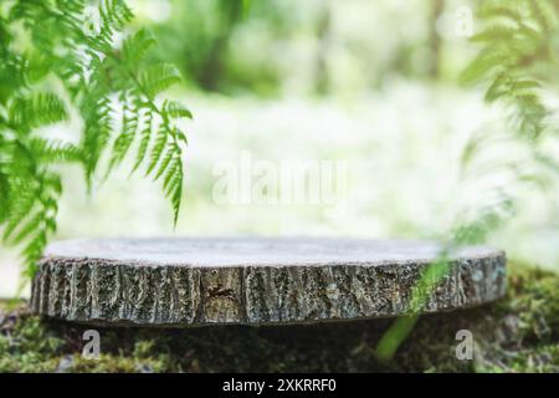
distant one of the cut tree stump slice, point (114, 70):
The cut tree stump slice.
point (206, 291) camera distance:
22.7 in.
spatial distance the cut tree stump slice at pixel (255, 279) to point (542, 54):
8.8 in.
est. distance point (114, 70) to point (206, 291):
6.2 in.
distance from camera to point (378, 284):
23.2 in.
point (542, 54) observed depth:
18.2 in.
